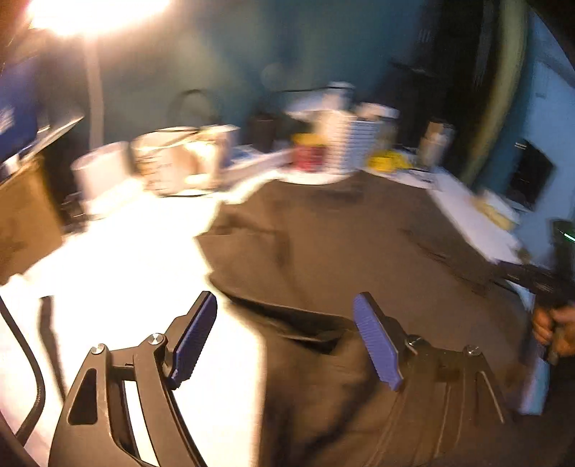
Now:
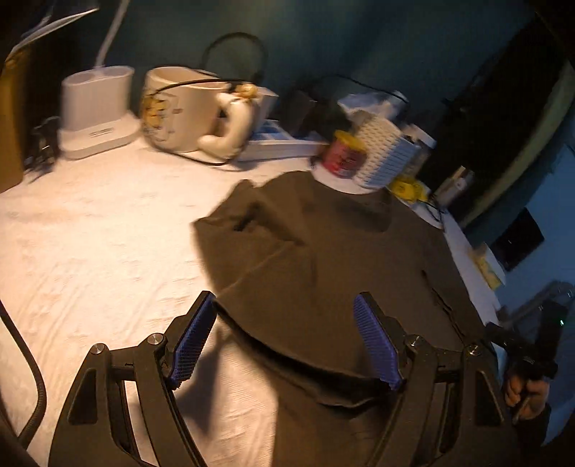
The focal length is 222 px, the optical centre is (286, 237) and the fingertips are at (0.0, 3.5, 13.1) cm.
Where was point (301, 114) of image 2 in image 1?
[263, 133]
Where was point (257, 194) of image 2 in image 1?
[231, 207]
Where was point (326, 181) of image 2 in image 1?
[299, 180]
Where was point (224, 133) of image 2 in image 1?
[205, 170]
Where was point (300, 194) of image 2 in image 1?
[274, 197]
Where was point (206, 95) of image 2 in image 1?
[182, 148]
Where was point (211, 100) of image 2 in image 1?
[187, 150]
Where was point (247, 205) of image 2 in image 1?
[226, 217]
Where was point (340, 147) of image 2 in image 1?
[303, 148]
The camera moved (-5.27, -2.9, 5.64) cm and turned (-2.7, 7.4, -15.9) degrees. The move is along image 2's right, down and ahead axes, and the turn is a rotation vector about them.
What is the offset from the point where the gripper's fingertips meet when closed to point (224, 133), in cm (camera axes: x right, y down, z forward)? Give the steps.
In image 1: (205, 170)
Lens distortion: noticeable, but triangulation still works here
Without the rotation = (205, 170) rotated by (2.7, -7.4, 15.9) degrees = (194, 129)
Parallax in x = 194 - 224 = -30 px
Pixels from centre = 194 - 286 = -92 px
Depth = (focal length * move right - pixels from centre * move ahead) / parallax = (222 * (-5.27) - (-92) * 5.64) / (-30) = (-1169.94 - (-518.88)) / (-30) = -651.06 / (-30) = 21.7 cm
Right of the camera ≈ -6.8 cm
Down from the camera ≈ -11.3 cm
From the fingertips = (right, down, depth) - fingertips = (-6.8, -11.3, 21.7) - (0.0, 3.5, 13.1) = (-6.8, -14.8, 8.6) cm
Between the fingers? no
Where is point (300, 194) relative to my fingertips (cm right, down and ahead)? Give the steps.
In image 1: (274, 197)
Lens distortion: small
Without the rotation = (274, 197) rotated by (2.7, -7.4, 15.9) degrees = (258, 180)
Parallax in x = 258 - 300 = -42 px
Pixels from centre = 258 - 286 = -28 px
Depth = (focal length * move right - pixels from centre * move ahead) / parallax = (222 * (-5.27) - (-28) * 5.64) / (-42) = (-1169.94 - (-157.92)) / (-42) = -1012.02 / (-42) = 24.1 cm
Right of the camera = (x - centre x) * depth / focal length = (300 - 286) * 24.1 / 222 = 1.5 cm
Down from the camera = (y - centre y) * depth / focal length = (194 - 237) * 24.1 / 222 = -4.7 cm
From the fingertips = (right, down, depth) - fingertips = (1.5, -4.7, 24.1) - (0.0, 3.5, 13.1) = (1.5, -8.2, 11.0) cm
Between the fingers? no
